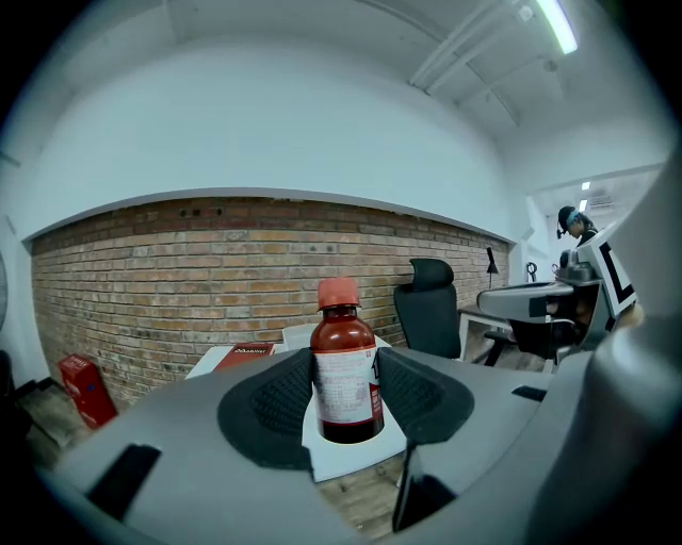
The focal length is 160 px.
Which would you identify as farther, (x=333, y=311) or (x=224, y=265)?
(x=224, y=265)

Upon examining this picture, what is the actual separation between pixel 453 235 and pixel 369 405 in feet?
4.51

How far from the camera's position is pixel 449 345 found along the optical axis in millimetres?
757

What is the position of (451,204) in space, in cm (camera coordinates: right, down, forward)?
(70.9, -43.9, 88.5)

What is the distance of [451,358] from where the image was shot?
744 millimetres

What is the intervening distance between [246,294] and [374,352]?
71.3 centimetres

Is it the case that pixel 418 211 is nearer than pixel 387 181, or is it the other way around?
pixel 387 181

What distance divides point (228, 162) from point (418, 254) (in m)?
1.08

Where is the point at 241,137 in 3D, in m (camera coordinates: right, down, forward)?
(-0.404, -0.541, 0.469)

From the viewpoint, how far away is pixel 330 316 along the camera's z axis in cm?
9.7

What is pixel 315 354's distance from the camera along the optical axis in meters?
0.09

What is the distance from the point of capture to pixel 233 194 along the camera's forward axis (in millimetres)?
537

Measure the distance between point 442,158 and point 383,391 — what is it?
1336mm

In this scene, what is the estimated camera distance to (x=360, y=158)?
65.3 centimetres

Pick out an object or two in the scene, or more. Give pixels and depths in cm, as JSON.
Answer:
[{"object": "bottle", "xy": [346, 367], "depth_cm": 8.3}]

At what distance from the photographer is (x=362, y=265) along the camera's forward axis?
2.732ft

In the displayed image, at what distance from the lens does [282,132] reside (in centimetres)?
52.5
